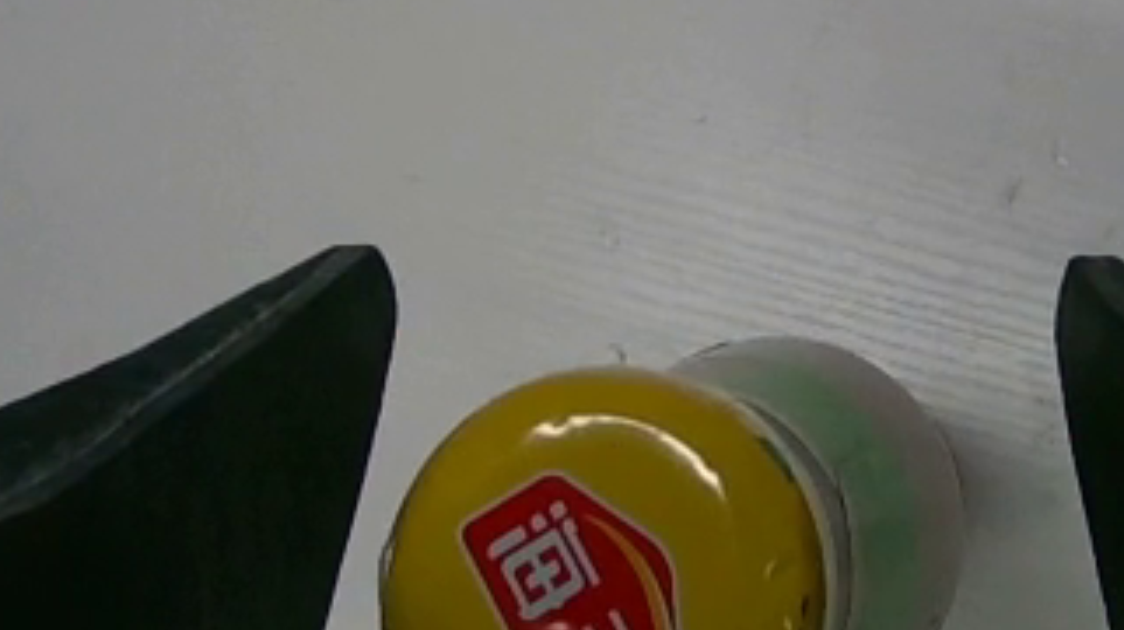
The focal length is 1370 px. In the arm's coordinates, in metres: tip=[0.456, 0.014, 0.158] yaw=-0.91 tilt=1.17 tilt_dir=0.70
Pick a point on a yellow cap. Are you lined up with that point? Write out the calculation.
Yellow cap: pixel (607, 596)
Going straight down, the gripper lands at: (810, 402)
Gap right in the image ≈ -0.001 m
Gap up in the image ≈ -0.031 m
Image right, in the arm's axes = (cos(yaw), sin(yaw)) = (cos(-0.91), sin(-0.91)) = (0.614, -0.790)
Image up, in the arm's axes = (-sin(yaw), cos(yaw)) = (0.790, 0.614)
Move = gap right · image right + gap up · image up = -0.001 · (0.614, -0.790) + (-0.031) · (0.790, 0.614) = (-0.025, -0.018) m
New position = tip + move = (0.456, 0.014) + (-0.025, -0.018) = (0.431, -0.004) m
Distance to move = √((-0.025)² + (-0.018)²) = 0.031 m
Lined up (within 0.02 m)? 0.031 ≥ 0.02, so no
